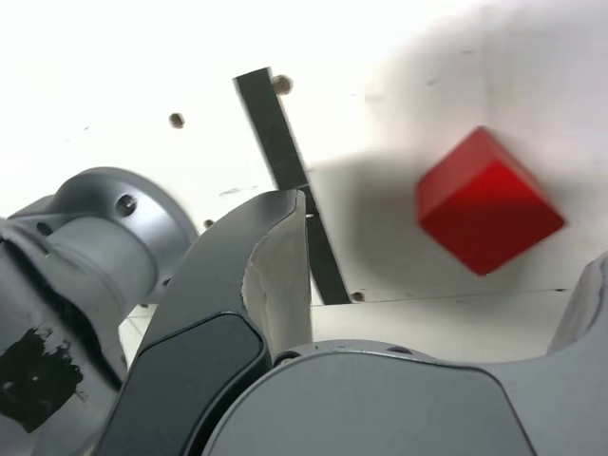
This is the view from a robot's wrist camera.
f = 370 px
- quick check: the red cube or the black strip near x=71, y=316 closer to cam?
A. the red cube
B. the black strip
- A. the red cube
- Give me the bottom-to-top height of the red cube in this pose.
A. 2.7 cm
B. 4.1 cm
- B. 4.1 cm
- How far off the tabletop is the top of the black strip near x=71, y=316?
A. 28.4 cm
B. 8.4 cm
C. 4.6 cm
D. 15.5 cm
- B. 8.4 cm
